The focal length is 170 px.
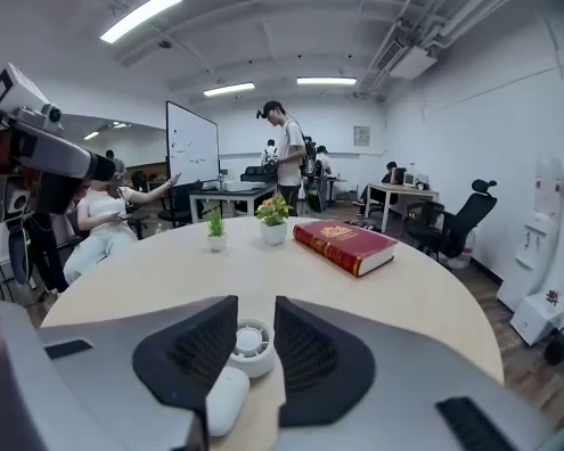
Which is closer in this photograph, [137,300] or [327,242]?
[137,300]

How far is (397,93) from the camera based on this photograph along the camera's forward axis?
319.6 cm

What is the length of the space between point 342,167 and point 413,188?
2.254 m

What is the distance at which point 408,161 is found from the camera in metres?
3.228

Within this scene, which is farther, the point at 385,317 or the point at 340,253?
the point at 340,253

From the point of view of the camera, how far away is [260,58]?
2.769 meters

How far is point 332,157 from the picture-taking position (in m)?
4.621

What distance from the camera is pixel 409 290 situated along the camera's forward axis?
332mm

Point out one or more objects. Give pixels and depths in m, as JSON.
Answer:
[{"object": "fan", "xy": [252, 346], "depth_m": 0.184}]

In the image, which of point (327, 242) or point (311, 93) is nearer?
point (327, 242)

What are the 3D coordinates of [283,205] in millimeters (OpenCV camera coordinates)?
(4, -62, 538)

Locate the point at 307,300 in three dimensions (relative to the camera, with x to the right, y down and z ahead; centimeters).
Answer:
(5.0, 14.4, 32.2)

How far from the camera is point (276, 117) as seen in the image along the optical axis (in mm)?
1650

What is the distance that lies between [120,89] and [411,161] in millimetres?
6217

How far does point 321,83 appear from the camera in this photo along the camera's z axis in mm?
3563

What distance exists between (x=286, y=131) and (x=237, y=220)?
1.304 m

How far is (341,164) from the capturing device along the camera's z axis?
4649 mm

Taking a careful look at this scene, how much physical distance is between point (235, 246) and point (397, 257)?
1.626 ft
